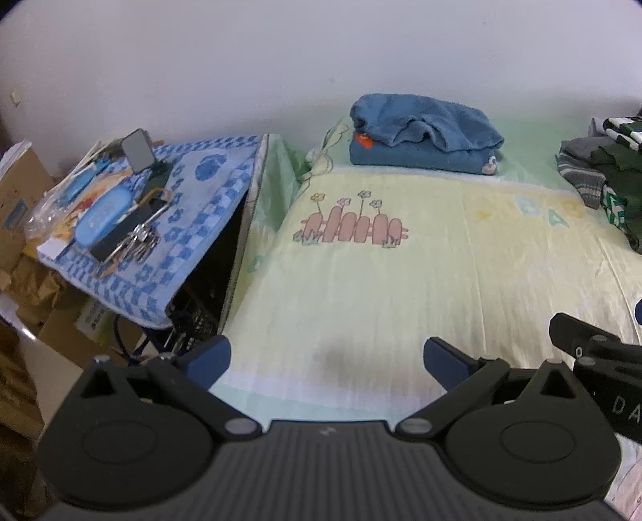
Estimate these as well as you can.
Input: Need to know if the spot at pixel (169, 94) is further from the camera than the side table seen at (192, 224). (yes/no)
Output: yes
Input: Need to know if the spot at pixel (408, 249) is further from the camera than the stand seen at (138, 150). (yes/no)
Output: no
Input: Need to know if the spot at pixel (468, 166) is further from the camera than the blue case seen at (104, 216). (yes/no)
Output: no
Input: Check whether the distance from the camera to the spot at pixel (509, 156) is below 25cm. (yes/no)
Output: no
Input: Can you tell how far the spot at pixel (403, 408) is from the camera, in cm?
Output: Roughly 20.9cm.
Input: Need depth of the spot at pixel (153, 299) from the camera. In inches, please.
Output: 13.0in or so.
